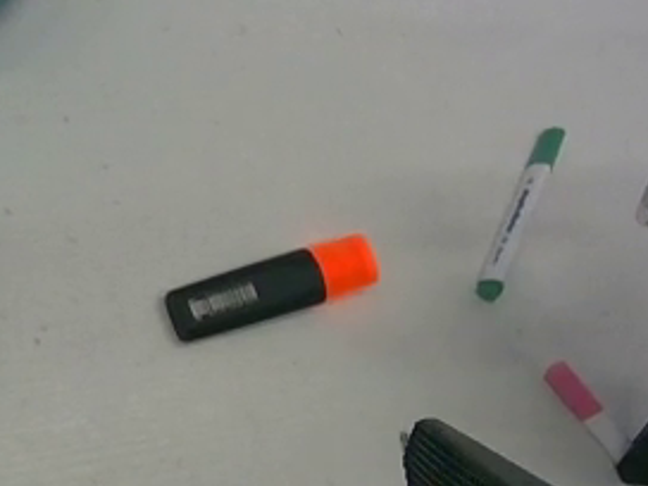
What's the z-distance of the spot at pixel 17,206 from the camera? Answer: Approximately 0.389 m.
Could you estimate how far the green cap @ 522,213 is from the camera? Answer: Somewhere near 0.530 m.
Give me the depth of the spot at pixel 334,220. Answer: 0.471 m from the camera.
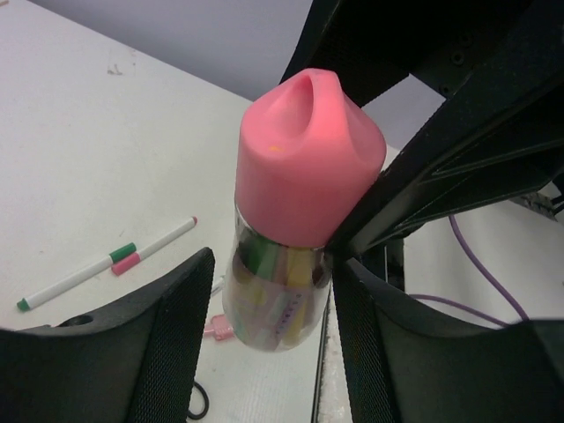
What's the z-distance of the spot at pixel 171,20 from the camera? Answer: Approximately 0.651 m.
Could you estimate how far the spot at pixel 46,287 is from the camera? Answer: Somewhere near 0.343 m.
Give me the depth of the pink tube @ 304,176. Answer: 0.078 m from the camera.
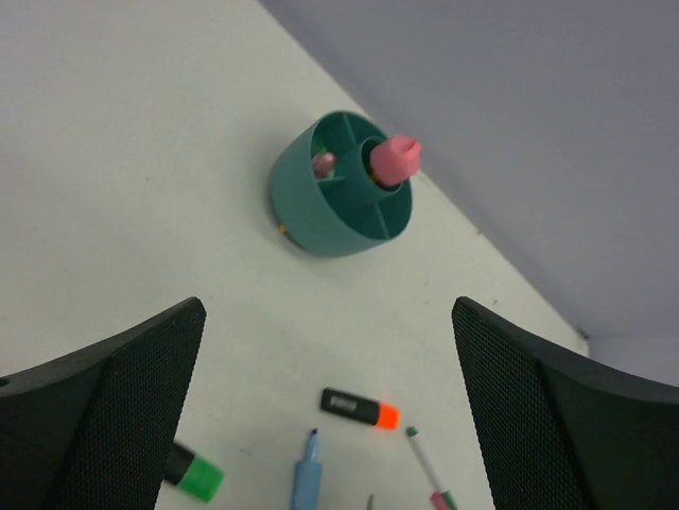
What's the z-distance of the spot at pixel 226,343 from the camera? Answer: Approximately 0.392 m.
Could you estimate how far the organiser @ 329,218 is from the camera? Answer: Somewhere near 0.404 m.
Give me the depth of the spot at pixel 651,141. Answer: 0.563 m from the camera.
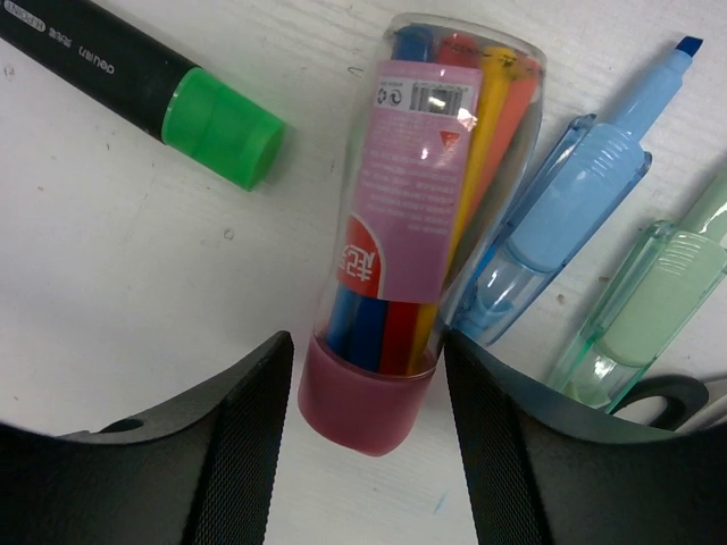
What's the z-distance of the blue marker @ 568,216 from the camera? Answer: Approximately 0.136 m.
Could you estimate how far the pale-green marker @ 652,307 is from the camera? Answer: Somewhere near 0.144 m.
Give me the depth of the spot at pixel 628,22. Answer: 0.129 m from the camera.
